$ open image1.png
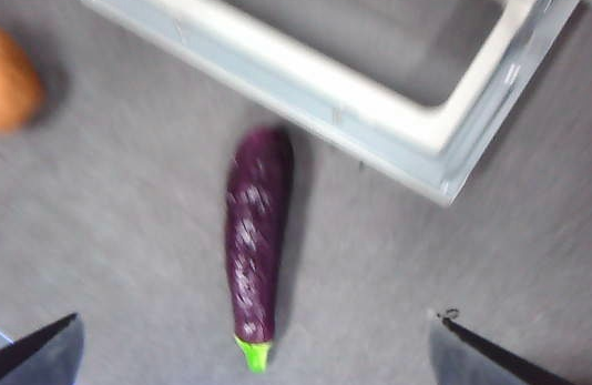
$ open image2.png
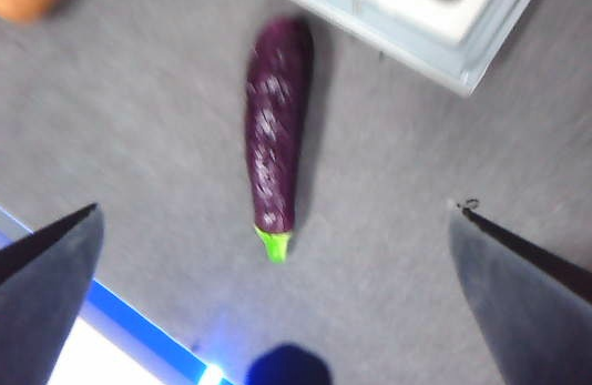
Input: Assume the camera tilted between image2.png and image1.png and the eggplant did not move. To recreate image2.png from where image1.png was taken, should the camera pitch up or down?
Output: Down
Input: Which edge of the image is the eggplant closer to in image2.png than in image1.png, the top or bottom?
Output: Top
